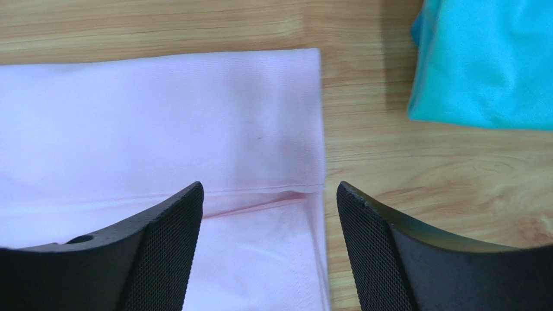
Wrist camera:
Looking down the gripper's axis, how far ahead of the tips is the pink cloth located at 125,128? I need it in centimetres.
5.9

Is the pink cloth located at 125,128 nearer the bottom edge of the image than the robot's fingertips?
no

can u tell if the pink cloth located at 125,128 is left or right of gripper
left

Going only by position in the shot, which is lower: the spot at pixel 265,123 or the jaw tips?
the jaw tips

